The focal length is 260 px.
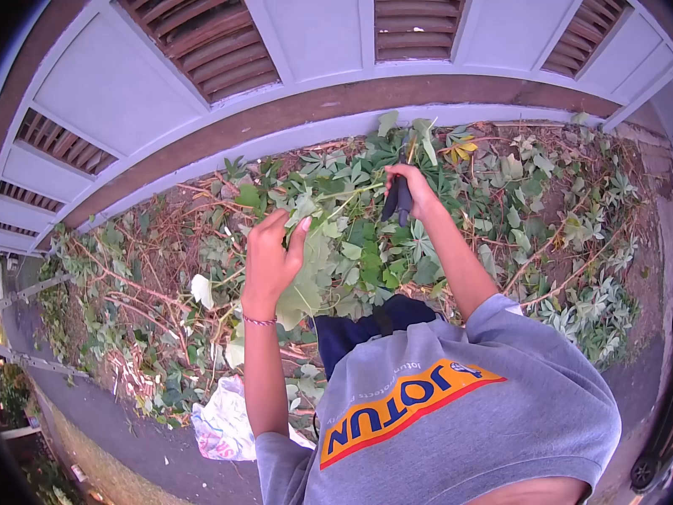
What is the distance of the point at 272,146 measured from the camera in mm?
1442

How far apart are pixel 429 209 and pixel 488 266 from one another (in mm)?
1096

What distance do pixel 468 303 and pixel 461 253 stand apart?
0.278ft

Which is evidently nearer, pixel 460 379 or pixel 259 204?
pixel 460 379

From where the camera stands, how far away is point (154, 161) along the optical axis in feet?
3.949

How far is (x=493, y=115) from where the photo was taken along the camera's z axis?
122.9 cm

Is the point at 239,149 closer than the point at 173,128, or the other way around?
the point at 173,128

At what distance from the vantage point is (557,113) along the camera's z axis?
3.703ft

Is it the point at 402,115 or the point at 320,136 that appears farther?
the point at 320,136

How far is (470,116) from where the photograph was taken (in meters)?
1.264

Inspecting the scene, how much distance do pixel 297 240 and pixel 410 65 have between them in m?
1.053

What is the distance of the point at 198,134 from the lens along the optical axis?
3.705 feet

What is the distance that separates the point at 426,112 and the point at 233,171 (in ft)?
4.003

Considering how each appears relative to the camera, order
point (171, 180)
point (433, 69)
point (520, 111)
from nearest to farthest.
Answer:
1. point (433, 69)
2. point (520, 111)
3. point (171, 180)

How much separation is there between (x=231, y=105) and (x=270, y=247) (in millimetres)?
1029

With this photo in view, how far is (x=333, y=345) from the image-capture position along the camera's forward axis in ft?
1.995

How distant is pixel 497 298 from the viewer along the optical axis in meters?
0.346

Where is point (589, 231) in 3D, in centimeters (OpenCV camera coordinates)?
(155.5, -13.7, 100.9)

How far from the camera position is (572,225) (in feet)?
3.418

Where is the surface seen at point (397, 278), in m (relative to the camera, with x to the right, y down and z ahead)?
(0.328, 0.139, 1.377)

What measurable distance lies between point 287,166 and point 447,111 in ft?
3.357

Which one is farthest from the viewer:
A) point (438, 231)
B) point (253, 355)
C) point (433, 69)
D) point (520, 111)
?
point (520, 111)

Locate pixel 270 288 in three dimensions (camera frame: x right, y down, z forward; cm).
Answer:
(-8.4, 4.5, 31.9)
